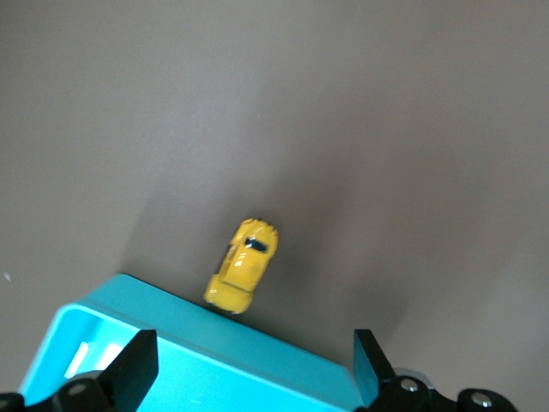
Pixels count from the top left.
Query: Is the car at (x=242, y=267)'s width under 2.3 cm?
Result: No.
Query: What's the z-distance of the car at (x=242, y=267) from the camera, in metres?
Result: 0.338 m.
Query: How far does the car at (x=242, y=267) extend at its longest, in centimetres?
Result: 10.5 cm.
